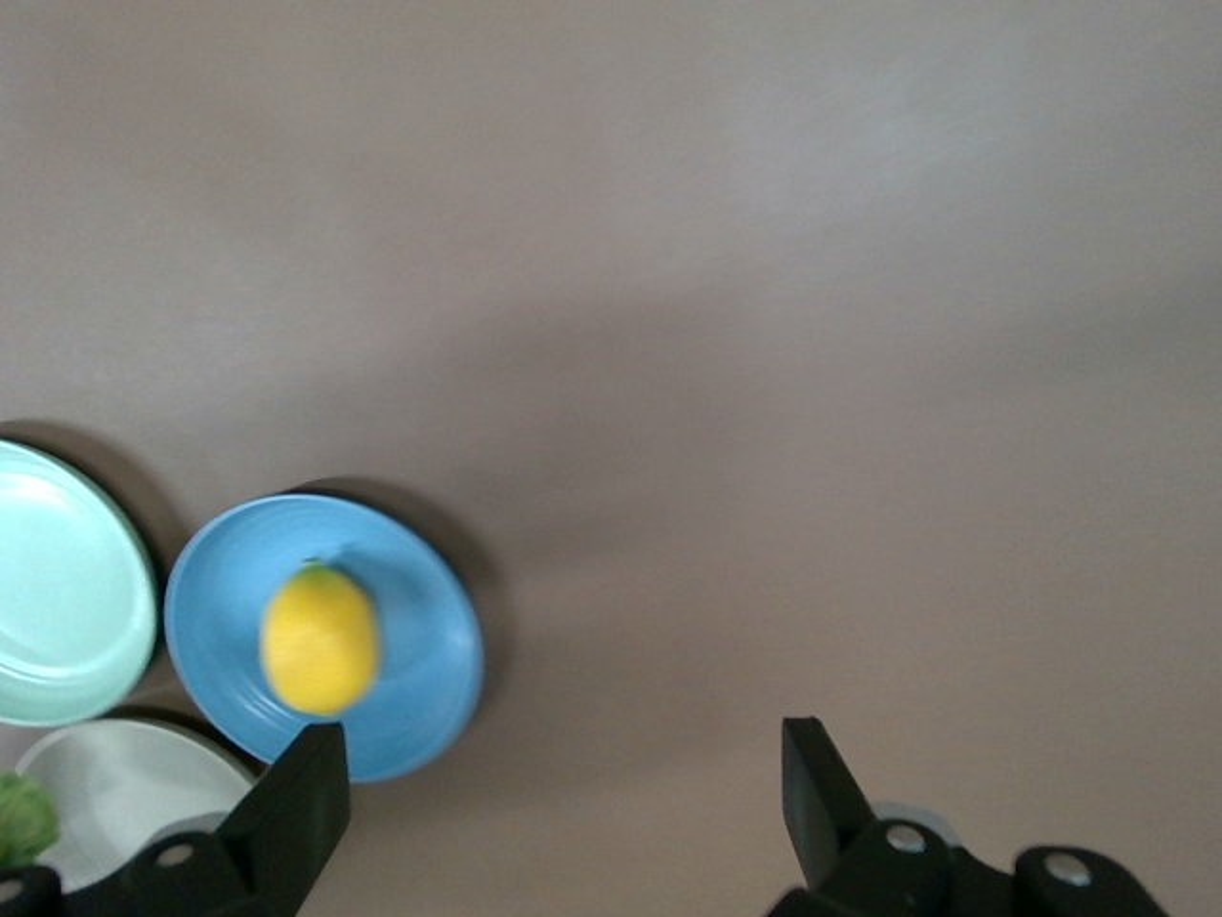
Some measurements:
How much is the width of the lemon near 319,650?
71 mm
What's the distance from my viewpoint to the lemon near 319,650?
413 mm
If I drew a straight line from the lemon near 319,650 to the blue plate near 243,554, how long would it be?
86 mm
